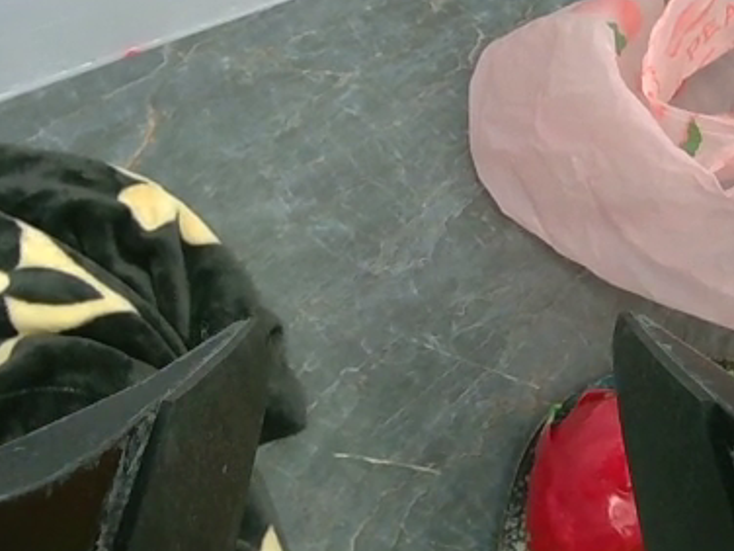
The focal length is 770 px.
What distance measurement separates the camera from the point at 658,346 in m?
0.125

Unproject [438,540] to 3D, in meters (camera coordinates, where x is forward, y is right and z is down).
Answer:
(0.477, 0.045, 0.163)

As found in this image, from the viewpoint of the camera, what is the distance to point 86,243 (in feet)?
1.677

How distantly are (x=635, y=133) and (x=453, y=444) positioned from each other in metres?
0.234

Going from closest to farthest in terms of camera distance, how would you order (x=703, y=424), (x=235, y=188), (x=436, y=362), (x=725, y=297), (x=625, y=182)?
(x=703, y=424), (x=725, y=297), (x=625, y=182), (x=436, y=362), (x=235, y=188)

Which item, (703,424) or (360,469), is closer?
(703,424)

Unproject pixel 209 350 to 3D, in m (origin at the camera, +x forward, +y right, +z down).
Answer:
(0.129, -0.025, 0.012)

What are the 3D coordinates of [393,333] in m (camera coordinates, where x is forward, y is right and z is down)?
(0.536, 0.019, 0.040)

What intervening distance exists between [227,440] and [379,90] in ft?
1.744

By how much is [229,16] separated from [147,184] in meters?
0.191

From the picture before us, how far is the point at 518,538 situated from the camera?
458 millimetres

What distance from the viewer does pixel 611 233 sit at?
0.441 metres

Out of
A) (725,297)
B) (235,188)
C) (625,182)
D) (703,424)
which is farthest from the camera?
(235,188)

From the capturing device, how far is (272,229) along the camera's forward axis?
57.1 centimetres

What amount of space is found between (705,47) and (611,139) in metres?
0.194

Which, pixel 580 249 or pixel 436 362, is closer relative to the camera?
pixel 580 249

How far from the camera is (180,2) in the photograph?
0.621m

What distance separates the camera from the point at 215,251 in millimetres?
539

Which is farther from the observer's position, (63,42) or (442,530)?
(63,42)

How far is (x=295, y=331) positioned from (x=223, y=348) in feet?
1.342

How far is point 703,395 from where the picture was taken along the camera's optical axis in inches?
3.99

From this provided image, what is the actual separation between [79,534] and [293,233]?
0.495m

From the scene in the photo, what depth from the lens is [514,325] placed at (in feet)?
1.760
